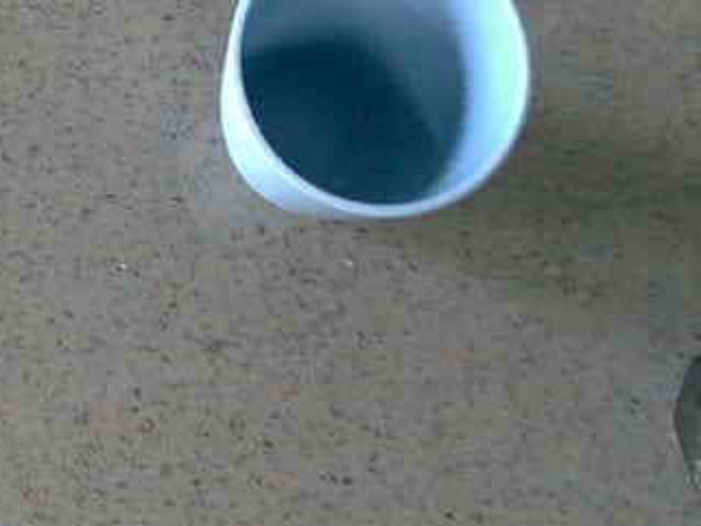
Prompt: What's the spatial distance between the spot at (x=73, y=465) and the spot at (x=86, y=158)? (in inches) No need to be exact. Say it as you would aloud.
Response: Four inches.

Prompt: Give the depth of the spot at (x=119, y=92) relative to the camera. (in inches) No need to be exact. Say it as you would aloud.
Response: Twelve inches.

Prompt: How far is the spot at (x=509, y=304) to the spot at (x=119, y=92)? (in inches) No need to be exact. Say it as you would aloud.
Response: Six inches.

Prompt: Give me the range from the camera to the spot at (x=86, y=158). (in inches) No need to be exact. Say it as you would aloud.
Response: Twelve inches.

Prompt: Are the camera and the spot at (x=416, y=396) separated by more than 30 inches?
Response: No.

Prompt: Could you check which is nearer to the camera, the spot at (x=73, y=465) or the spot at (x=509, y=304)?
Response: The spot at (x=73, y=465).

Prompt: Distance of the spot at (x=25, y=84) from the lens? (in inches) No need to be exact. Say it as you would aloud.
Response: Twelve inches.

